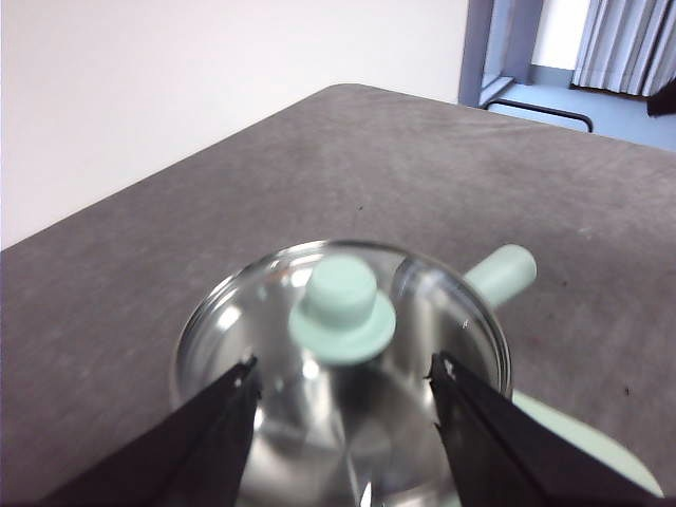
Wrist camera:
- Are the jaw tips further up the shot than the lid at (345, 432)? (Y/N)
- Y.
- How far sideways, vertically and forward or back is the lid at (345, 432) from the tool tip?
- 0 cm to the left, 10 cm down and 10 cm forward, gripper frame.
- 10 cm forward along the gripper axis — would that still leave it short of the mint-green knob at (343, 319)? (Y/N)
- N
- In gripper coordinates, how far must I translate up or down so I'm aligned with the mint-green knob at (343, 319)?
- In the end effector's frame, the vertical correction needed to align with the mint-green knob at (343, 319) is 3 cm down.
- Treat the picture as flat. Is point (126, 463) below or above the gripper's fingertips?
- In the picture, point (126, 463) is below the gripper's fingertips.
